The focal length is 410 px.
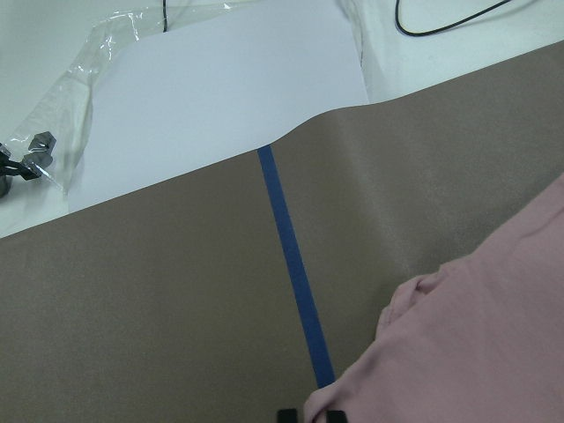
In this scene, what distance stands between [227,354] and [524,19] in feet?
1.48

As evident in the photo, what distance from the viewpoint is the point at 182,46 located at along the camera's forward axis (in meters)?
0.53

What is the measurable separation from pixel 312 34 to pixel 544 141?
306 millimetres

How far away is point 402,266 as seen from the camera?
231mm

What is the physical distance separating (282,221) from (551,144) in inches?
6.61

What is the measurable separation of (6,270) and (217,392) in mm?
194

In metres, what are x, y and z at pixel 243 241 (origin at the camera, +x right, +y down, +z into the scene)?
(-0.025, 0.018, 0.265)

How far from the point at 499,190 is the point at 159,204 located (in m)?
0.22

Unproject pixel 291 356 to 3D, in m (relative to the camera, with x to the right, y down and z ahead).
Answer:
(0.005, 0.078, 0.223)

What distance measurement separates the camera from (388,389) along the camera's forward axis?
198 mm

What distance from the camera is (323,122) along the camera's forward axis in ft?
0.95

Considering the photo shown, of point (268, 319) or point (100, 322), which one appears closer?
point (268, 319)

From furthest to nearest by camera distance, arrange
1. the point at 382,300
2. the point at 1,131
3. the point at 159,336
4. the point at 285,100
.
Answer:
1. the point at 1,131
2. the point at 285,100
3. the point at 159,336
4. the point at 382,300

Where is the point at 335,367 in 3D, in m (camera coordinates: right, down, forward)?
(0.028, 0.080, 0.215)

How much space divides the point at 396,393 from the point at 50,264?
0.811 ft

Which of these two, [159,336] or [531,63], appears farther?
[531,63]

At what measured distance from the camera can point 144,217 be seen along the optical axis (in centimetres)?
29.4

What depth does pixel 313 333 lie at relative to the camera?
0.23 meters

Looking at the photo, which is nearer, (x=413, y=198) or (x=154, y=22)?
(x=413, y=198)

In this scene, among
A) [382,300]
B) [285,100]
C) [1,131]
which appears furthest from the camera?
[1,131]

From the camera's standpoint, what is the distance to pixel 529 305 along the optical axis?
0.21m

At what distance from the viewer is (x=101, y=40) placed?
58.5cm

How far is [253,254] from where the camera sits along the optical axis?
0.847ft
